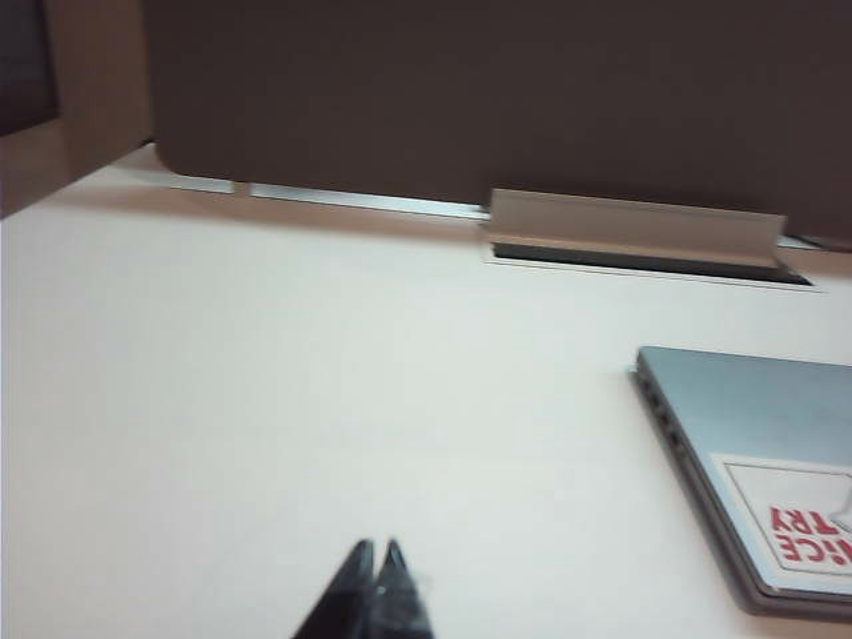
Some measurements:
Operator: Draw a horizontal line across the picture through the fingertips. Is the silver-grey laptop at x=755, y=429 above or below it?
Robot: above
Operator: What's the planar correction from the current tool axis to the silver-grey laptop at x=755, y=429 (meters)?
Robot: 0.211 meters to the right, 0.171 meters down
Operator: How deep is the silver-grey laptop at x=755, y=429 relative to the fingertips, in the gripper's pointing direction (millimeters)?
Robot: 245 millimeters
